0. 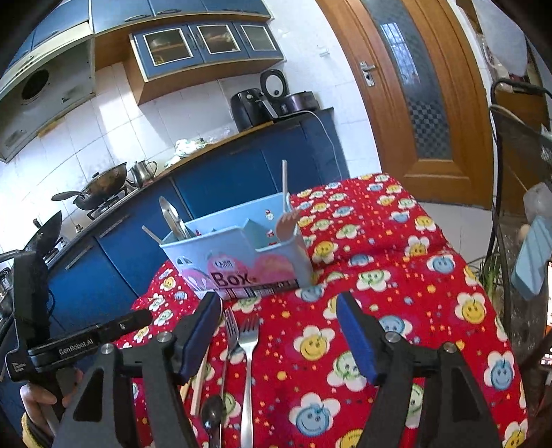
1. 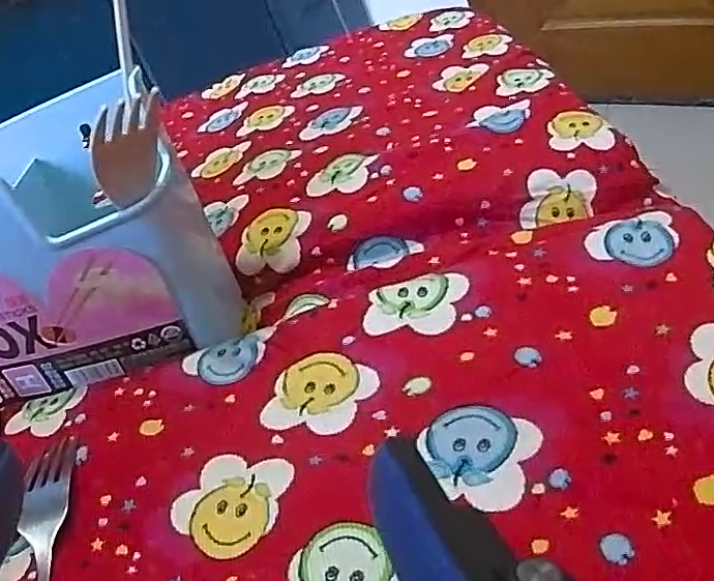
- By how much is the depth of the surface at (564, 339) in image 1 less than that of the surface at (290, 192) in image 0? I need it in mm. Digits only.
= 1010
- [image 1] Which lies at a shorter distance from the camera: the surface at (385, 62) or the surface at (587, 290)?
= surface at (587, 290)
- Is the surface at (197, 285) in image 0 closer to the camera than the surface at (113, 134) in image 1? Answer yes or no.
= no
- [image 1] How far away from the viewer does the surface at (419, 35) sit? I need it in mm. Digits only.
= 459
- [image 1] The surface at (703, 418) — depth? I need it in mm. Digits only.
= 159
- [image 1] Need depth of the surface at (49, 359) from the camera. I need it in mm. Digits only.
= 248
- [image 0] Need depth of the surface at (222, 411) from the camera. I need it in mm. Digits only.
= 130
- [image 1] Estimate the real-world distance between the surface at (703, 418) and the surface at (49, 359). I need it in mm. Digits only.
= 248
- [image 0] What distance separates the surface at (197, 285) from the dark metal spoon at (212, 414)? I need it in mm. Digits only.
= 190
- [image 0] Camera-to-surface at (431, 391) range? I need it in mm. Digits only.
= 45
